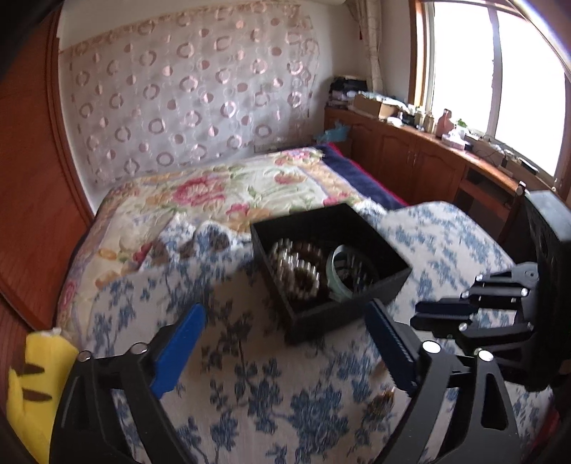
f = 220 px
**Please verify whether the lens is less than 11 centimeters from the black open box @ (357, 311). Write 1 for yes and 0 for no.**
0

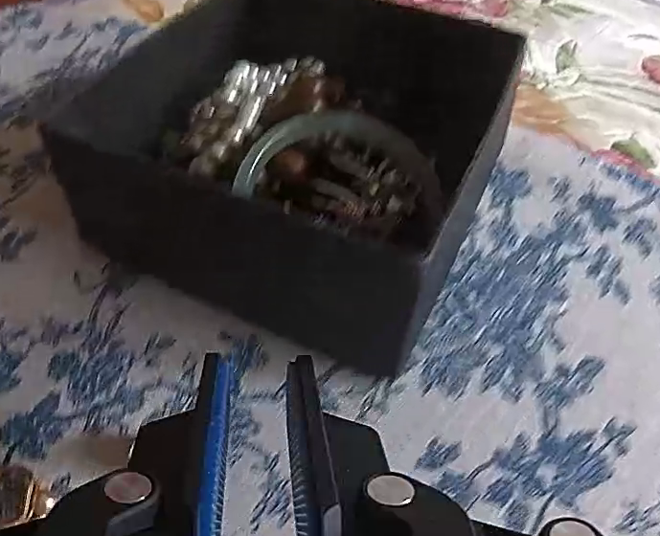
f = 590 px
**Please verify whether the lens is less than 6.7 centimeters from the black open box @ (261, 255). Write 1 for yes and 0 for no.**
0

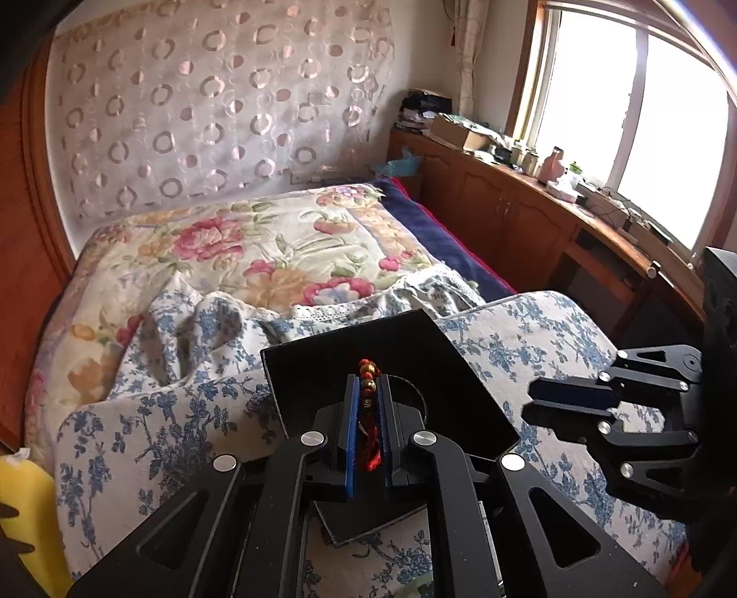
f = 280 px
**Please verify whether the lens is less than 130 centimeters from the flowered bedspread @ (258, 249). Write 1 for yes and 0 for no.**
1

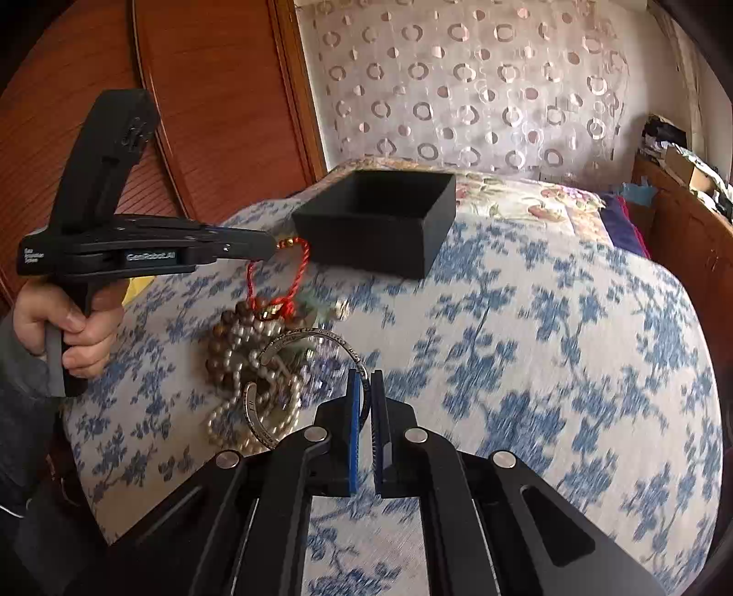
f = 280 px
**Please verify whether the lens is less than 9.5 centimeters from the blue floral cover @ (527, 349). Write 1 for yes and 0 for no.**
0

